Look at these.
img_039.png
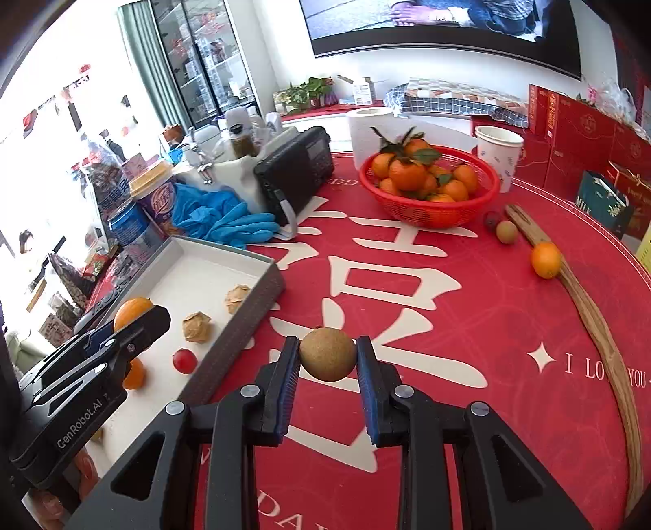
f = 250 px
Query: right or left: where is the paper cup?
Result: Right.
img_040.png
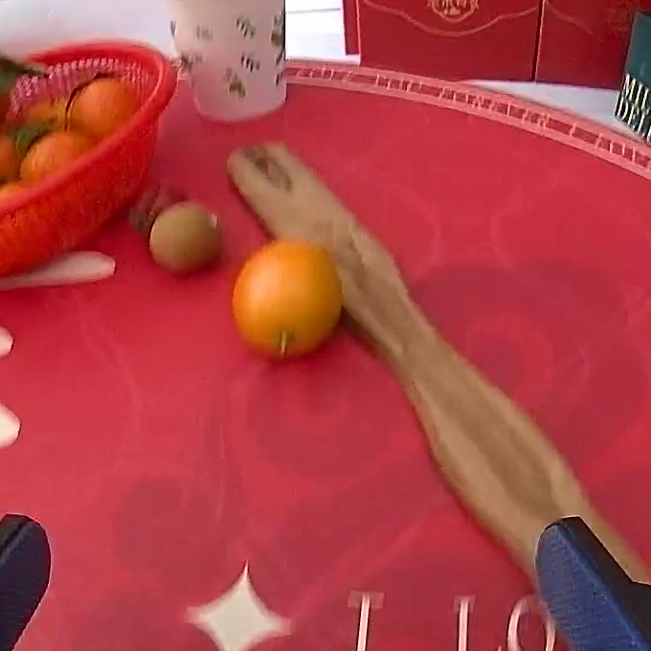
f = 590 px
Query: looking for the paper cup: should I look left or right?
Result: Left.
